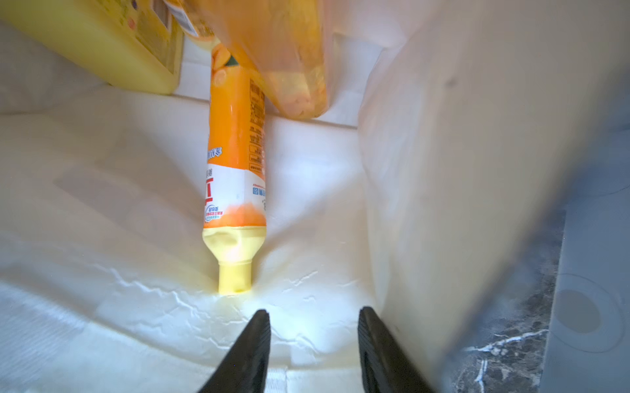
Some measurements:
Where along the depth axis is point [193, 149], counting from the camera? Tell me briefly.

The z-distance from the camera to point [193, 149] is 242 millimeters.

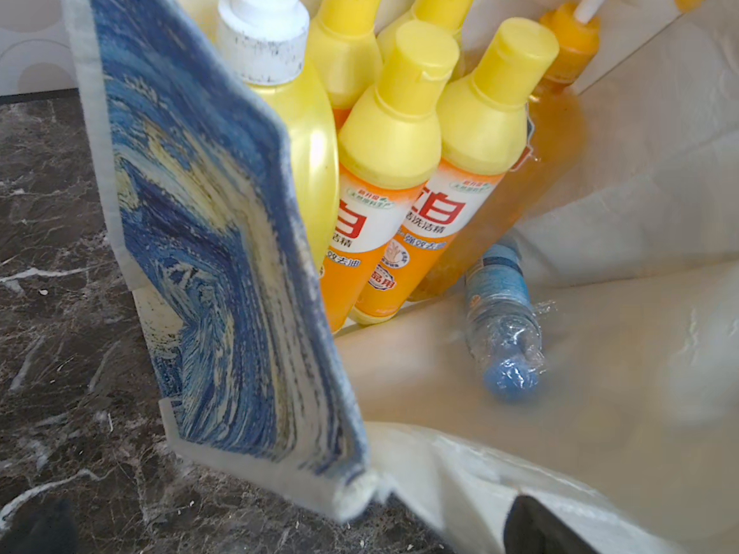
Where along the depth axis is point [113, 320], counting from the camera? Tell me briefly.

The z-distance from the camera to point [113, 320] is 313 millimeters.

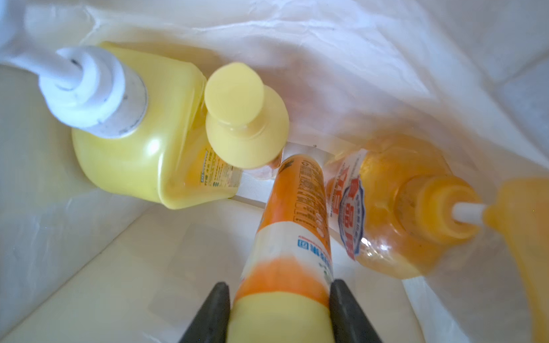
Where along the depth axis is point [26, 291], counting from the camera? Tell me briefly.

The z-distance from the camera to point [26, 291] is 128 millimeters.

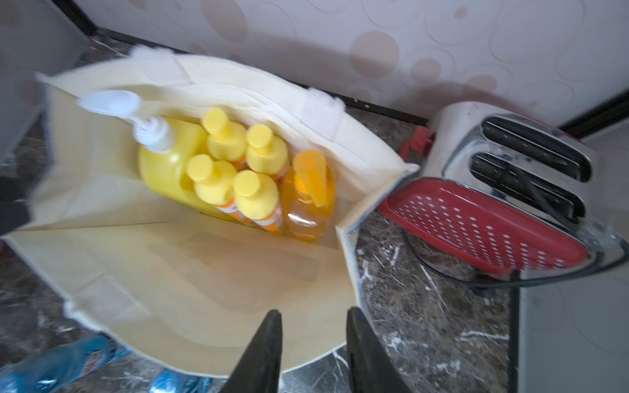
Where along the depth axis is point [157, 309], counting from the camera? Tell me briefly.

The z-distance from the camera to point [157, 309] is 218 millimeters.

